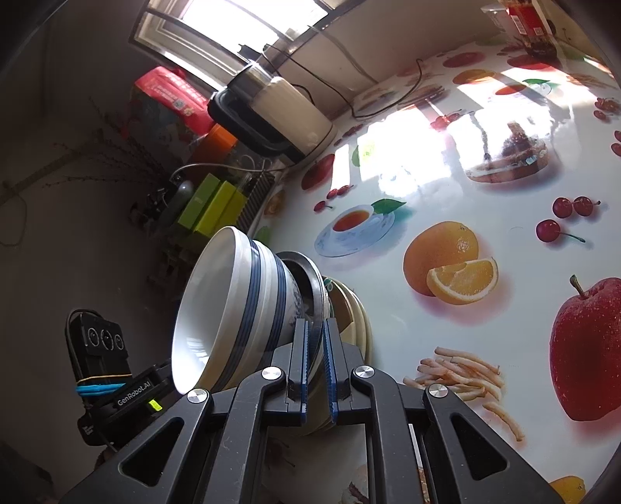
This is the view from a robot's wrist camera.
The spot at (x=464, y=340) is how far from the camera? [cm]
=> 12 cm
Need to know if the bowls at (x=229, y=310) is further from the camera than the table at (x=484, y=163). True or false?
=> False
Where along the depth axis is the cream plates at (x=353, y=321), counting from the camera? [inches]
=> 6 in
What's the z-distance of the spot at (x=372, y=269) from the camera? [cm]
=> 21 cm
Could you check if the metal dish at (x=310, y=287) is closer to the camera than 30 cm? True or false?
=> True
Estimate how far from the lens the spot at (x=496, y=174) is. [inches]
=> 6 in
